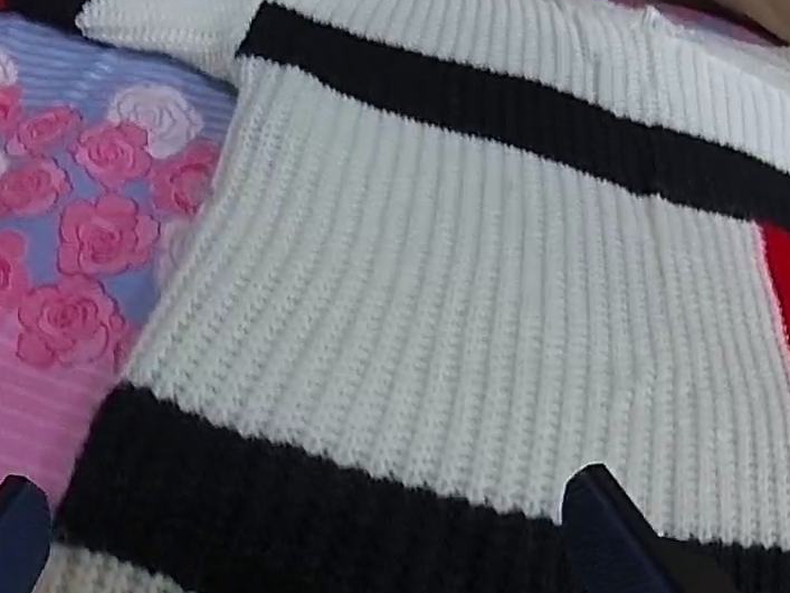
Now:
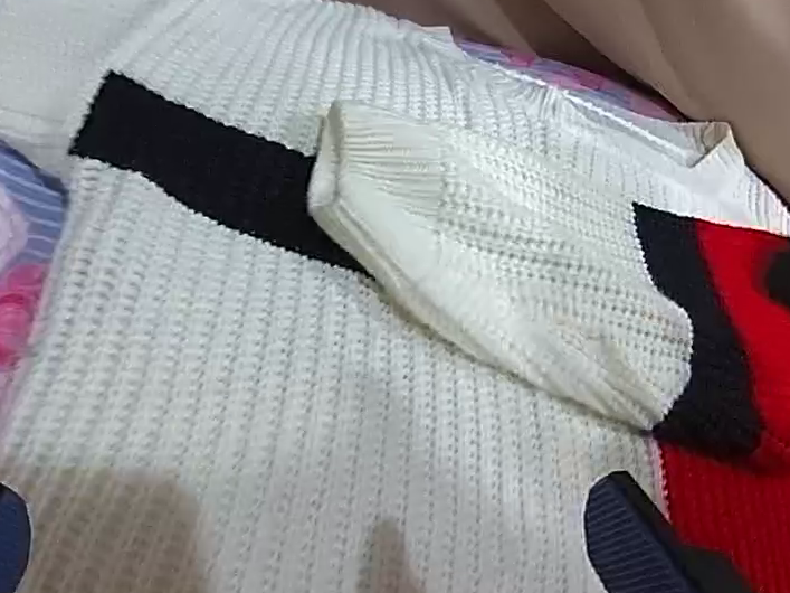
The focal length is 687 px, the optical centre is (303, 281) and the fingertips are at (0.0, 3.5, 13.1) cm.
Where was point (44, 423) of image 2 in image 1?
[220, 251]
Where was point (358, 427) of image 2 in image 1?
[498, 255]
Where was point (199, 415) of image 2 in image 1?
[357, 244]
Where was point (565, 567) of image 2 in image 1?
[693, 384]
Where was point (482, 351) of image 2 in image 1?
[606, 207]
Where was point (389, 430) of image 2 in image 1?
[526, 259]
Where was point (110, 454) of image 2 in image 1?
[277, 275]
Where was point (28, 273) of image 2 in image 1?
[205, 149]
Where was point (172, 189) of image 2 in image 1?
[327, 79]
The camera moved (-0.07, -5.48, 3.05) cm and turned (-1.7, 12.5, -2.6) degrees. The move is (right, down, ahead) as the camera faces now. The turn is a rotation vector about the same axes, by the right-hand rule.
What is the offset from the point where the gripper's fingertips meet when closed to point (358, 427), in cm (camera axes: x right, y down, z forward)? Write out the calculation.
Same point in image 1: (498, 255)
Lens distortion: small
With the camera's turn undone = (498, 255) rotated by (1.7, -12.5, 2.6) degrees = (345, 241)
Shift in y = 241 - 427 = -186 px
Pixels from centre = 241 - 281 = -40 px
Depth = (focal length * move down - pixels from centre * move ahead) / shift = (687 * (-5.48) - (-40) * 3.05) / (-186) = (-3764.76 - (-122)) / (-186) = -3642.76 / (-186) = 19.6 cm
Right of the camera = (x - centre x) * depth / focal length = (358 - 303) * 19.6 / 687 = 1.6 cm
Down from the camera = (y - centre y) * depth / focal length = (427 - 281) * 19.6 / 687 = 4.2 cm
From the fingertips = (right, down, depth) - fingertips = (1.6, 4.2, 19.6) - (0.0, 3.5, 13.1) = (1.6, 0.7, 6.5) cm
Between the fingers? no
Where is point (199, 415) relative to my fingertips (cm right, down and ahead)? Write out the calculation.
Same point in image 1: (357, 244)
Lens distortion: small
With the camera's turn undone = (357, 244) rotated by (1.7, -12.5, 2.6) degrees = (208, 222)
Shift in y = 222 - 415 = -193 px
Pixels from centre = 222 - 281 = -59 px
Depth = (focal length * move down - pixels from centre * move ahead) / shift = (687 * (-5.48) - (-59) * 3.05) / (-193) = (-3764.76 - (-179.95)) / (-193) = -3584.81 / (-193) = 18.6 cm
Right of the camera = (x - centre x) * depth / focal length = (199 - 303) * 18.6 / 687 = -2.8 cm
Down from the camera = (y - centre y) * depth / focal length = (415 - 281) * 18.6 / 687 = 3.6 cm
From the fingertips = (right, down, depth) - fingertips = (-2.8, 3.6, 18.6) - (0.0, 3.5, 13.1) = (-2.8, 0.1, 5.5) cm
Between the fingers? no
